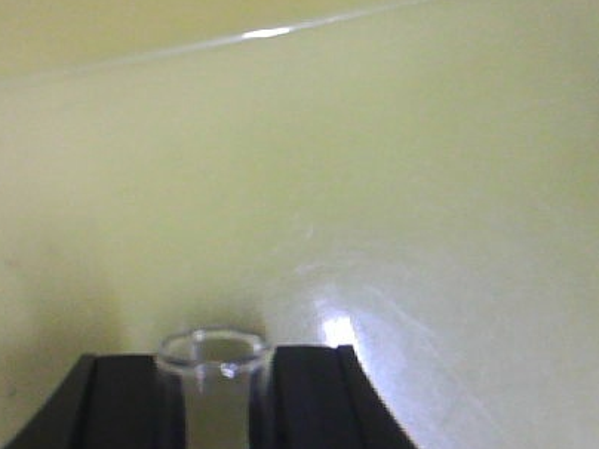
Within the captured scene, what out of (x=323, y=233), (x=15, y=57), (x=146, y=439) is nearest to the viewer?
(x=146, y=439)

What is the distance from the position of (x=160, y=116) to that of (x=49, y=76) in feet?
0.084

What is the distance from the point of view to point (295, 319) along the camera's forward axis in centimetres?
16.3

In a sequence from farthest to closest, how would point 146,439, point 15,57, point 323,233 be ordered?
point 323,233 → point 15,57 → point 146,439

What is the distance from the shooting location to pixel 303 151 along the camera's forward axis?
0.167 meters

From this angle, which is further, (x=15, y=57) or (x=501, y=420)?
(x=501, y=420)

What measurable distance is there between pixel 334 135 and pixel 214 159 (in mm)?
28

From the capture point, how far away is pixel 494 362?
0.172m

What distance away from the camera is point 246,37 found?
0.165 meters

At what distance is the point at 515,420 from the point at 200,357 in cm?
7.3

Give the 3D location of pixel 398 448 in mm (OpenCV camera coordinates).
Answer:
(11, 26, 88)

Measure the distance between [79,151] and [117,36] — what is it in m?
0.026

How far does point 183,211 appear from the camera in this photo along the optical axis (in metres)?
0.159

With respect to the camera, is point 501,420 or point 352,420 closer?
point 352,420

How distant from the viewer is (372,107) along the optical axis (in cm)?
17.2

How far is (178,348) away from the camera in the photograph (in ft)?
0.508

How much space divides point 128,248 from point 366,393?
75 mm

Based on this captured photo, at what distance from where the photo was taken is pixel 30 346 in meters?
0.149

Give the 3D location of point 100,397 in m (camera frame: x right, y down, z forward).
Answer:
(-0.026, 0.023, 0.095)

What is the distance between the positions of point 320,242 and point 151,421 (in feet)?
0.268

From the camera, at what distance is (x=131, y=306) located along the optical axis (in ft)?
0.508

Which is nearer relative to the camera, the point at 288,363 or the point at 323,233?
the point at 288,363

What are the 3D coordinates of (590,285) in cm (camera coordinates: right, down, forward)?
(6.7, 1.4, 18.0)
